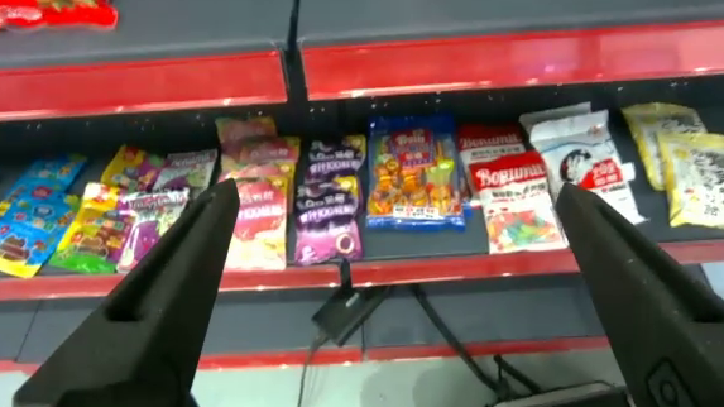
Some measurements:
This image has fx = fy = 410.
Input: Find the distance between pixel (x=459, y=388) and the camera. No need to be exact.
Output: I'd say 986mm.
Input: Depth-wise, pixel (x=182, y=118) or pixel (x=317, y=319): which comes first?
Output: That would be pixel (x=182, y=118).
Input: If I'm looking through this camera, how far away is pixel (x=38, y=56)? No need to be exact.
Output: Its depth is about 356mm.
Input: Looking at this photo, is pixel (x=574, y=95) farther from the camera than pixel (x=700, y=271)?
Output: no
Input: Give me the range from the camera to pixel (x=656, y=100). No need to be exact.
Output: About 780mm.
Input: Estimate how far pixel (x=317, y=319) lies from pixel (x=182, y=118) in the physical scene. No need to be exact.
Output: Straight line: 522mm.
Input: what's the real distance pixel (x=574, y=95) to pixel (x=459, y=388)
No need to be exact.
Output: Best guess: 708mm.
